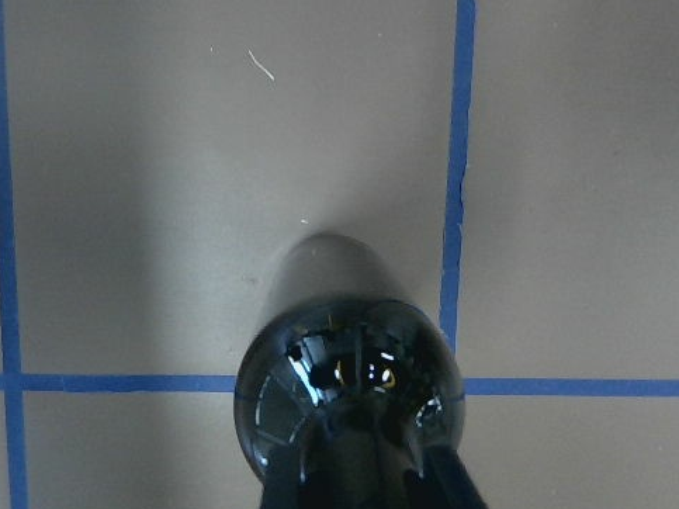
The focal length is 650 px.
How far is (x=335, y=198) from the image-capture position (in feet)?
1.141

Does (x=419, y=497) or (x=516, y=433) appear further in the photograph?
(x=516, y=433)

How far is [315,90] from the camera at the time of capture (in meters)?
0.337

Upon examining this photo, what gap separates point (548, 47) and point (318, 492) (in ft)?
0.908

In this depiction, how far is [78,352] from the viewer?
1.169 ft

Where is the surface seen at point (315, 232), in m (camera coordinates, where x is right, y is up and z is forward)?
(-0.013, 0.012, 0.351)

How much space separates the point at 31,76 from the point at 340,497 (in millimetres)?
287

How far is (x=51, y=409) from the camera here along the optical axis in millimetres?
361

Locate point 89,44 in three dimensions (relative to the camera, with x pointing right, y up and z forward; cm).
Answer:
(-12.9, 10.8, 32.8)

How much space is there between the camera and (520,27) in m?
0.336

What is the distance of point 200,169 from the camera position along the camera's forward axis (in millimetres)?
342

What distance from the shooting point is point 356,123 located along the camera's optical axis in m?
0.341

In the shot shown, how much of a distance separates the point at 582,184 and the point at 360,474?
25.6cm

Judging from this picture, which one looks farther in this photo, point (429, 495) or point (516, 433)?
point (516, 433)

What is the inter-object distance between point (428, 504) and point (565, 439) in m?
0.265

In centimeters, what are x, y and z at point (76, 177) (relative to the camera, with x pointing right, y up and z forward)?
(-13.9, 4.1, 34.0)

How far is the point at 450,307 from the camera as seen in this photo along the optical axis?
1.185ft

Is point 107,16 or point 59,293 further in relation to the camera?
point 59,293

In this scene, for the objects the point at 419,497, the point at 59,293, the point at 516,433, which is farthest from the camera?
the point at 516,433

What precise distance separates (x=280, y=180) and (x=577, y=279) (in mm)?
171

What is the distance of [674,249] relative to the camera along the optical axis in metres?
0.361

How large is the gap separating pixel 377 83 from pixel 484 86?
56 millimetres

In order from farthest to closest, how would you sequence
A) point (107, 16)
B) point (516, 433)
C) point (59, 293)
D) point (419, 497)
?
point (516, 433), point (59, 293), point (107, 16), point (419, 497)
